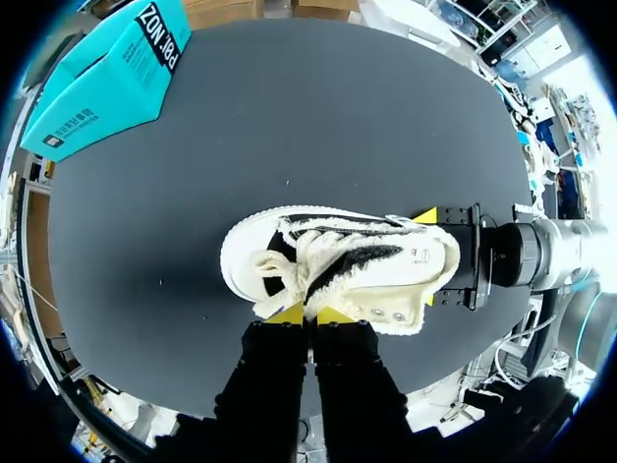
please estimate depth for the surface at (x=227, y=300)
Reply in plain English.
21.3 centimeters.
What's the z-distance of the surface at (x=351, y=108) from the camera? Reply in plain English.
It's 24.0 centimeters away.
Distance of the surface at (x=209, y=136) from the lens? Reply in plain English.
Looks like 21.7 centimeters.
What's the camera's distance to the surface at (x=258, y=68)? Reply in plain English.
I'd say 22.8 centimeters.
Checking: how far is the surface at (x=290, y=81) from my camera right now? Reply in plain English.
23.2 centimeters, roughly.
how far away is the surface at (x=268, y=138) from the camera in this shot
Reply in plain English.
Around 22.6 centimeters.
From where this photo was taken, how far away is the surface at (x=377, y=121)? Reply in plain English.
24.4 centimeters, roughly.
